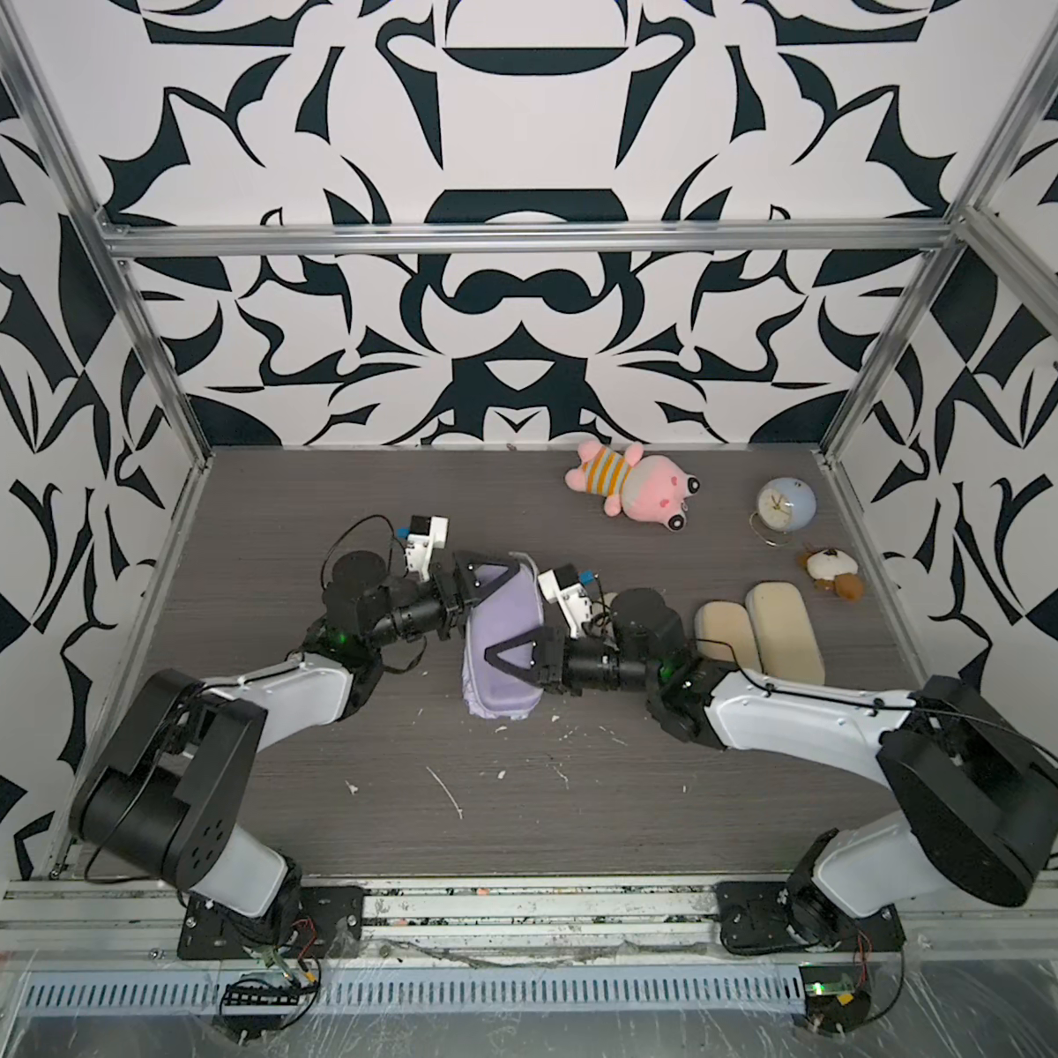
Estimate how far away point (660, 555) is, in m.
1.092
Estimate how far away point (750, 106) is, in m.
0.832
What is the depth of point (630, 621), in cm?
66.3
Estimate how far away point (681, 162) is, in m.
0.887
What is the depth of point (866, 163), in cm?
89.0
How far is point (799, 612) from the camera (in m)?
0.969
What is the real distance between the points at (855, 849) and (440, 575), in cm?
47.3
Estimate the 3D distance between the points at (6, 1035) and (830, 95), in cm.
141.0
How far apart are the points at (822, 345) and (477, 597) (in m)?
0.781
